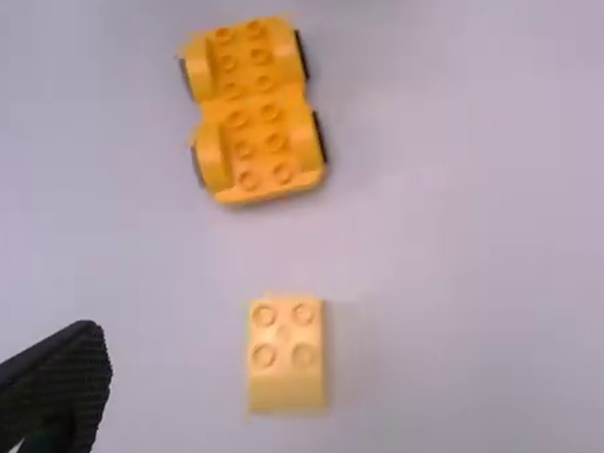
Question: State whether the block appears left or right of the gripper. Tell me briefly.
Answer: Going by the photo, left.

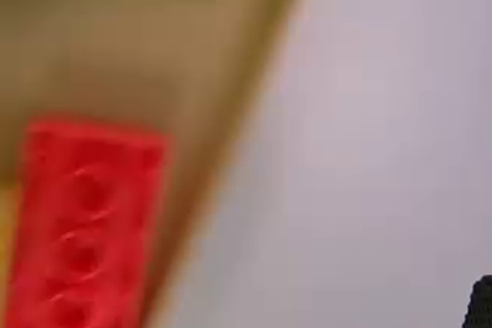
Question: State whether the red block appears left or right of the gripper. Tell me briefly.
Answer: Going by the photo, left.

